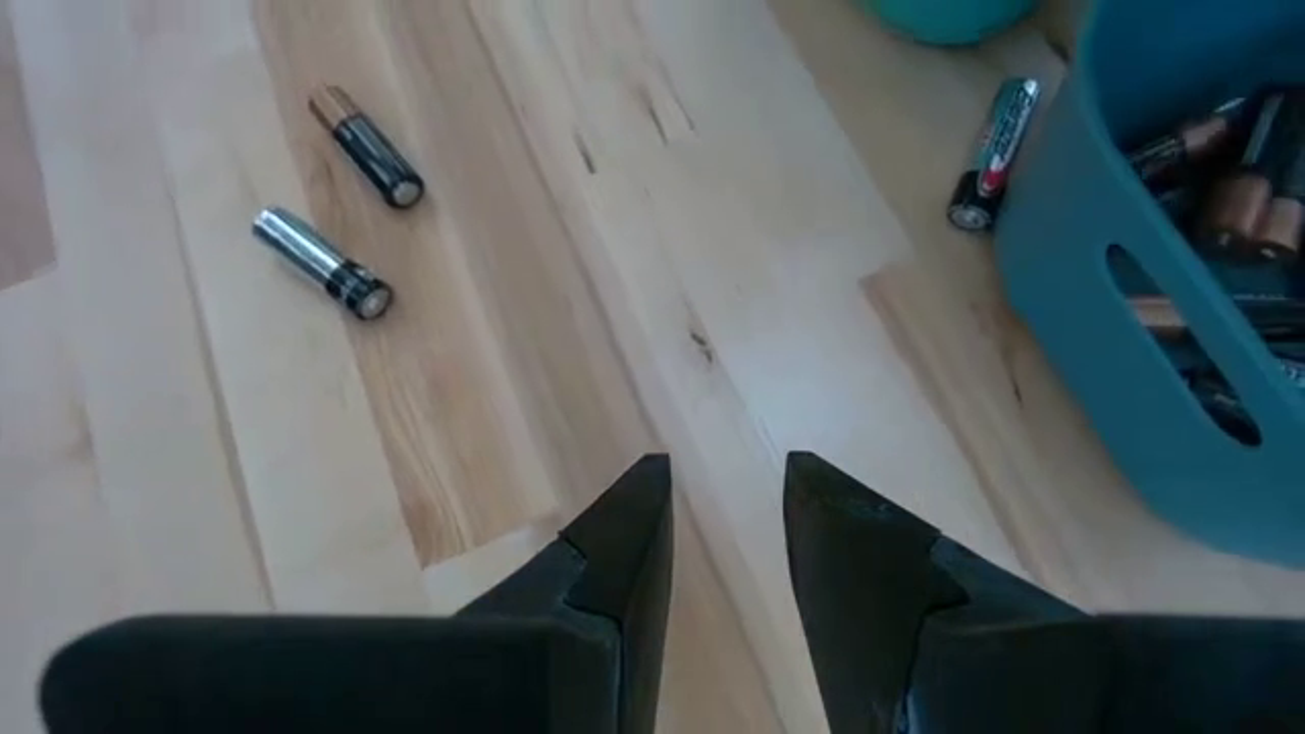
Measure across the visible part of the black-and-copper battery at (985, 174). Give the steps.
Real size ≈ 5.2 cm
Edge pixels: (966, 230), (1020, 78)
Size in the image = sqrt((1020 - 966)^2 + (230 - 78)^2) = 161 px
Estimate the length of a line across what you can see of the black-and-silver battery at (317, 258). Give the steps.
Real size ≈ 5.2 cm
Edge pixels: (259, 214), (385, 311)
Size in the image = sqrt((385 - 259)^2 + (311 - 214)^2) = 159 px
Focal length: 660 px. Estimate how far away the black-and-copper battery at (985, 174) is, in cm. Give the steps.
Distance from the camera = focal length * real size / size in the image = 660 * 5.2 / 161 = 21.3 cm
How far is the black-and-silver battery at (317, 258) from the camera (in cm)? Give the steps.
Distance from the camera = focal length * real size / size in the image = 660 * 5.2 / 159 = 21.6 cm
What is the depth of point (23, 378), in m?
0.214
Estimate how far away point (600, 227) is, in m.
0.215
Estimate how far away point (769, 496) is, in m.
0.189
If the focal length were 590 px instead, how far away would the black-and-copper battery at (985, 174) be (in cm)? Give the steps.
Distance from the camera = focal length * real size / size in the image = 590 * 5.2 / 161 = 19.1 cm
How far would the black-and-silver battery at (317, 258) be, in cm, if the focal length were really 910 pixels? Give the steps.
Distance from the camera = focal length * real size / size in the image = 910 * 5.2 / 159 = 29.8 cm
